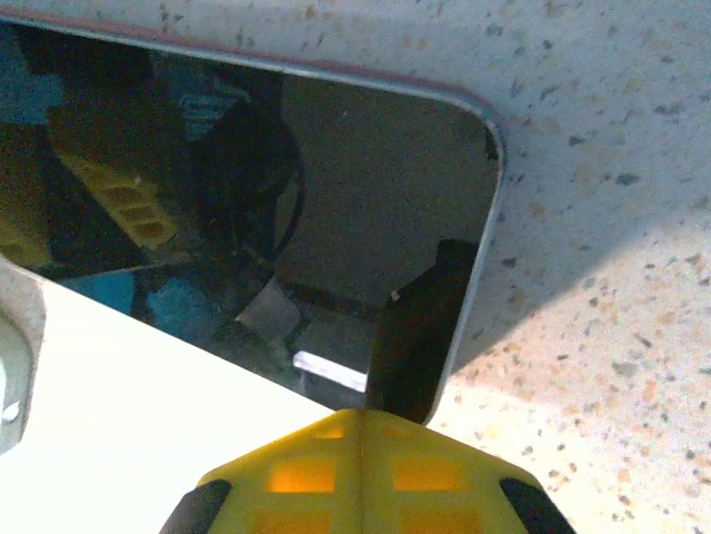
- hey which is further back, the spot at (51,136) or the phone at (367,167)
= spot at (51,136)
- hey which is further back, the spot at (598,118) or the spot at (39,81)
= spot at (39,81)
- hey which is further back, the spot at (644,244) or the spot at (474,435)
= spot at (474,435)
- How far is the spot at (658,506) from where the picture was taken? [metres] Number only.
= 0.096
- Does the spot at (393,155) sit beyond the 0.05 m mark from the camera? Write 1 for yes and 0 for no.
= 1
